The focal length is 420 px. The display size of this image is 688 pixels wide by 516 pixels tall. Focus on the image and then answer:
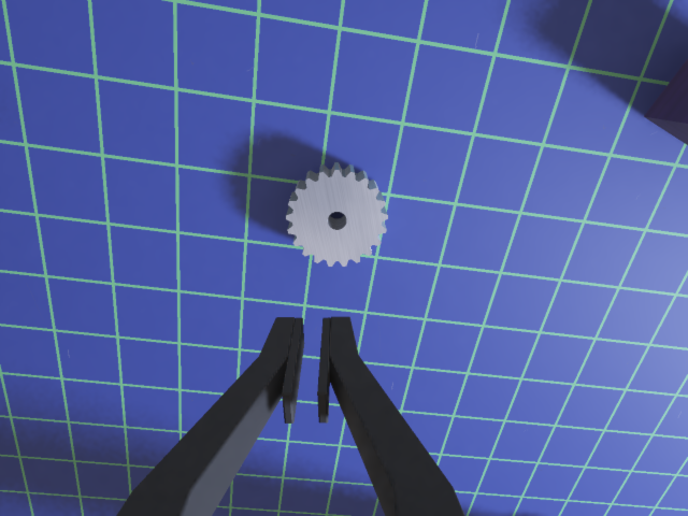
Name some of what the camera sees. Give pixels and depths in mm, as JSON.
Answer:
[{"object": "gear", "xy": [335, 231], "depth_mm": 183}]

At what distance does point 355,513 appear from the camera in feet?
0.92

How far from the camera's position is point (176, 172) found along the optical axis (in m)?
0.19

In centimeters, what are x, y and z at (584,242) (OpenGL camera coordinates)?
(11.6, 0.8, -20.4)

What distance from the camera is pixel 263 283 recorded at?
0.21m

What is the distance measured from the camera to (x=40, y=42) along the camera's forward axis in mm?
164

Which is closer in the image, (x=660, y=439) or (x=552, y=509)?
(x=660, y=439)

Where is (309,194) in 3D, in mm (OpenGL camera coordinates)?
(-15, 27, -176)

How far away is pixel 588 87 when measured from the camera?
0.577ft

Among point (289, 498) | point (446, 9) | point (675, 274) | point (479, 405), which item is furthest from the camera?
point (289, 498)

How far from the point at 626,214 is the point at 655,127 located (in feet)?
0.13

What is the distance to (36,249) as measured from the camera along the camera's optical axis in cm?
19.9

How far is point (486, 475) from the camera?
0.27 m

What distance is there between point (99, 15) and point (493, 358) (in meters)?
0.24

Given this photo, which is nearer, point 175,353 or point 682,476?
point 175,353

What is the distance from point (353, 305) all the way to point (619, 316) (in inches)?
5.53

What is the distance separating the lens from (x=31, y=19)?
0.528ft

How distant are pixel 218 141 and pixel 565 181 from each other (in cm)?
15.5
